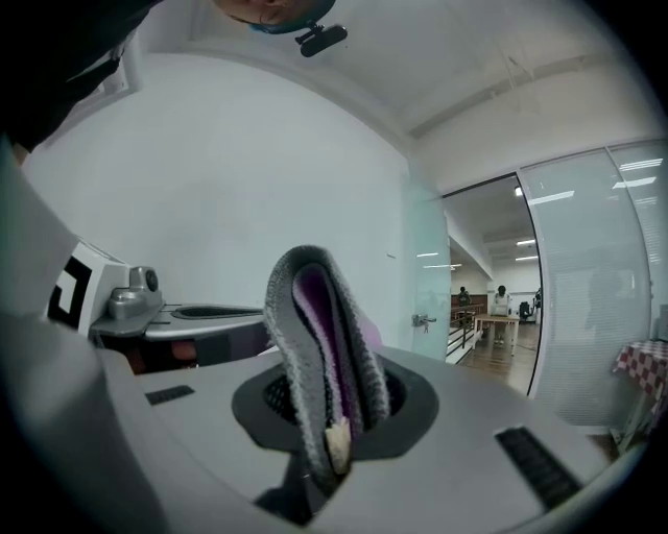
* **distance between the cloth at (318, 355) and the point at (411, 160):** 2.019m
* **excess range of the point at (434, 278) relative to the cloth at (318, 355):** 1.123m
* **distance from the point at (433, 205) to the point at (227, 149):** 1.803m
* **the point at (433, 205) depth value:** 1.482m
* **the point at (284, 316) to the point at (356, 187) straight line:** 0.970m
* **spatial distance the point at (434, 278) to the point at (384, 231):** 0.650m
